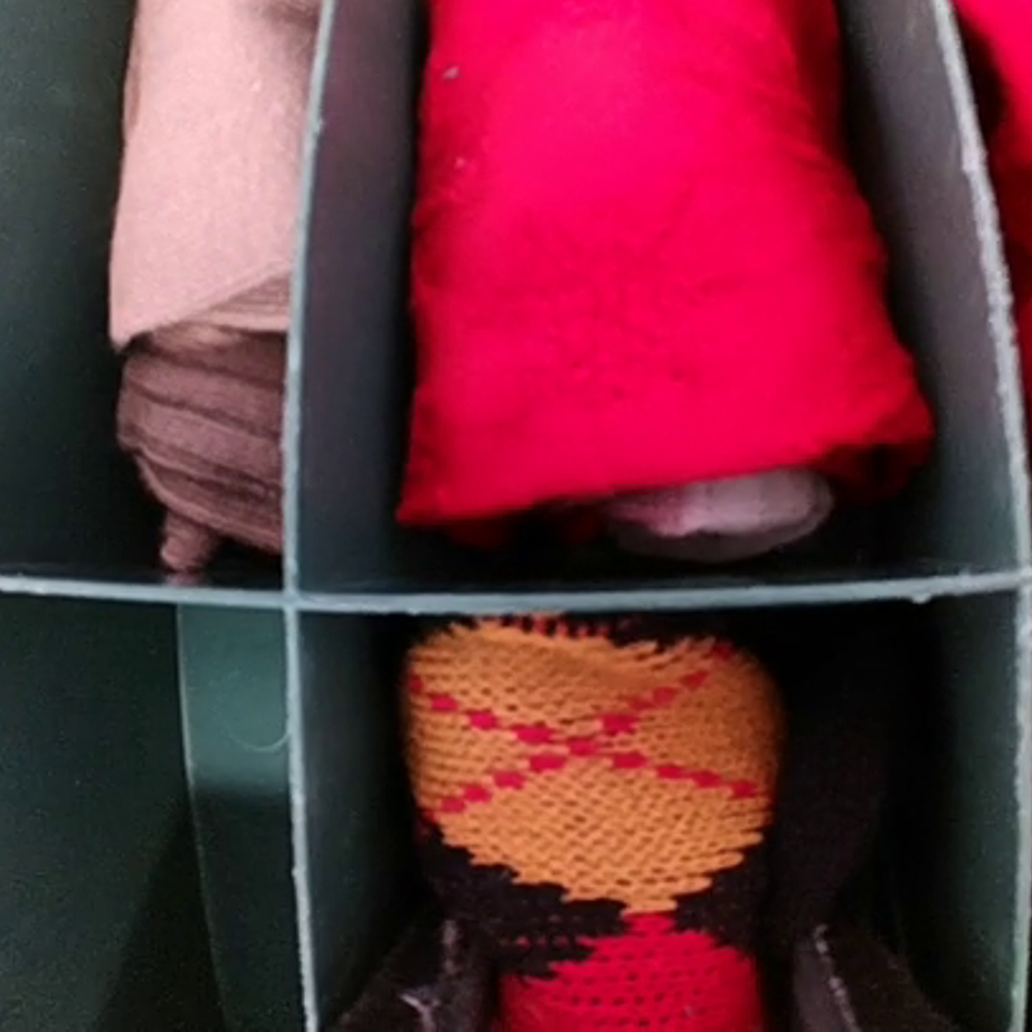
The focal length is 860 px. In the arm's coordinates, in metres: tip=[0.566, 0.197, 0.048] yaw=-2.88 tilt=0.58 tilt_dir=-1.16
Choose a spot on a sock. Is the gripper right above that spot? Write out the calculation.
Sock: at (594, 759)
Where the gripper would land: (638, 879)
Error right in the image ~ -0.001 m
Error up in the image ~ 0.022 m
Image right, in the arm's axes = (cos(yaw), sin(yaw)) = (cos(-2.88), sin(-2.88)) = (-0.966, -0.259)
Image up, in the arm's axes = (-sin(yaw), cos(yaw)) = (0.259, -0.966)
Move = error right * image right + error up * image up = -0.001 * (-0.966, -0.259) + 0.022 * (0.259, -0.966) = (0.007, -0.021) m
New position = tip + move = (0.566, 0.197) + (0.007, -0.021) = (0.573, 0.176) m
Length of the move = sqrt(0.007**2 + (-0.021)**2) = 0.022 m
Lined up (within 0.02 m)? 0.022 >= 0.02, so no
